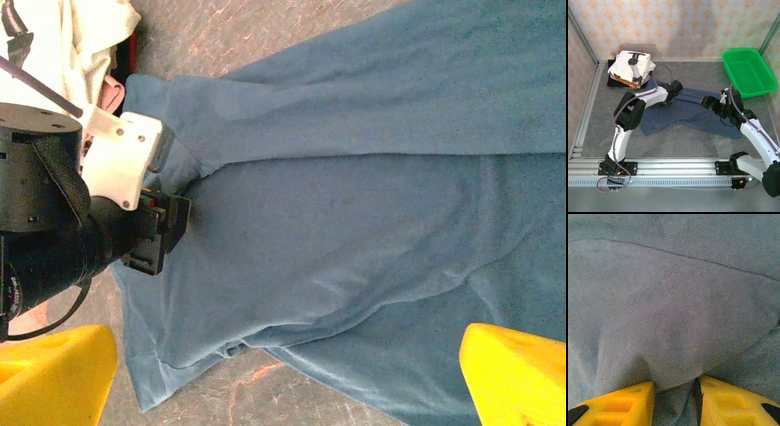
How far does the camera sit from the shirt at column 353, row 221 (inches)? 10.0 inches
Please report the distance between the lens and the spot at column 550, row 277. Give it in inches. 7.1 inches
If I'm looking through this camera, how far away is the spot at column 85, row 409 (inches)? 3.2 inches
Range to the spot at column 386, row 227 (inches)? 9.4 inches
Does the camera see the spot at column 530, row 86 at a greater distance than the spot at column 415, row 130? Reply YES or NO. NO
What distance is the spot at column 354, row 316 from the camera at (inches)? 9.7 inches
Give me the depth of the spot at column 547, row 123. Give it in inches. 7.3 inches
